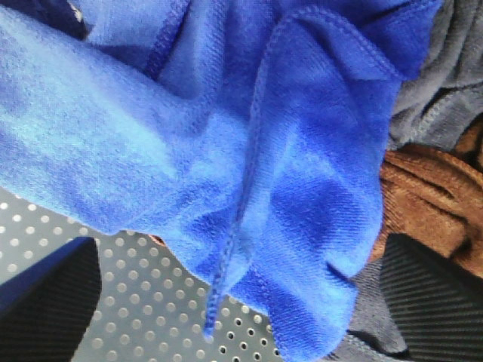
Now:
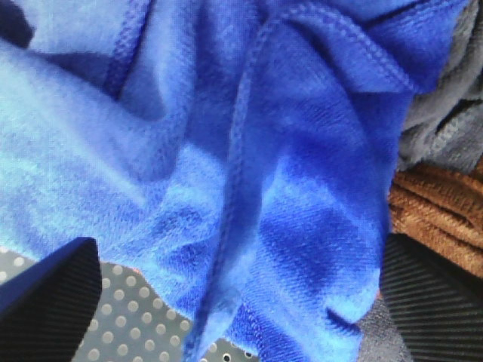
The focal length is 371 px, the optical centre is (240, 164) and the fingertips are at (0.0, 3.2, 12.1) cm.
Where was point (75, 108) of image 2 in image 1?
[126, 89]
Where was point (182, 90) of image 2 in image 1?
[213, 74]
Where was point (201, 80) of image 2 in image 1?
[225, 68]
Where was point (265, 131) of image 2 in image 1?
[277, 111]
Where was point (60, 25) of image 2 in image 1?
[115, 22]
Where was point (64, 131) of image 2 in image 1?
[111, 110]
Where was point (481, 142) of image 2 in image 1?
[459, 124]
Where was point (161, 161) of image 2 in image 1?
[193, 133]
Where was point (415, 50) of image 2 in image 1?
[399, 45]
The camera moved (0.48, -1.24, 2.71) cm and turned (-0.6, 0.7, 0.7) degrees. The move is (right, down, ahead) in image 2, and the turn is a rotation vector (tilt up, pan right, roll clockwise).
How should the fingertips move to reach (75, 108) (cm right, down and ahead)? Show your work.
Same point in image 1: (126, 89)
Lens distortion: small
Corrected for the turn = (126, 89) rotated by (0.6, -0.7, -0.7) degrees = (120, 86)
Shift in x = 120 − 75 = 45 px
Pixels from centre = 120 − 240 = -120 px
Depth = (focal length × move right − pixels from centre × move ahead) / shift = (371 × 0.48 − (-120) × 2.71) / 45 = (178.08 − (-325.2)) / 45 = 503.28 / 45 = 11.2 cm
Right of the camera = (x − centre x) × depth / focal length = (75 − 240) × 11.2 / 371 = -5.0 cm
Down from the camera = (y − centre y) × depth / focal length = (108 − 164) × 11.2 / 371 = -1.7 cm
Offset = (right, down, depth) − fingertips = (-5.0, -1.7, 11.2) − (0.0, 3.2, 12.1) = (-5.0, -4.9, -0.9) cm
Would closing now pinch that exact spot? no
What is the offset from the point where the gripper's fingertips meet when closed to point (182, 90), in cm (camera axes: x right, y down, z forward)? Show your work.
Same point in image 1: (213, 74)
Lens distortion: small
Corrected for the turn = (213, 74) rotated by (0.6, -0.7, -0.7) degrees = (207, 70)
Shift in x = 207 − 182 = 25 px
Pixels from centre = 207 − 240 = -33 px
Depth = (focal length × move right − pixels from centre × move ahead) / shift = (371 × 0.48 − (-33) × 2.71) / 25 = (178.08 − (-89.43)) / 25 = 267.51 / 25 = 10.7 cm
Right of the camera = (x − centre x) × depth / focal length = (182 − 240) × 10.7 / 371 = -1.7 cm
Down from the camera = (y − centre y) × depth / focal length = (90 − 164) × 10.7 / 371 = -2.1 cm
Offset = (right, down, depth) − fingertips = (-1.7, -2.1, 10.7) − (0.0, 3.2, 12.1) = (-1.7, -5.3, -1.4) cm
Would closing now pinch that exact spot? no
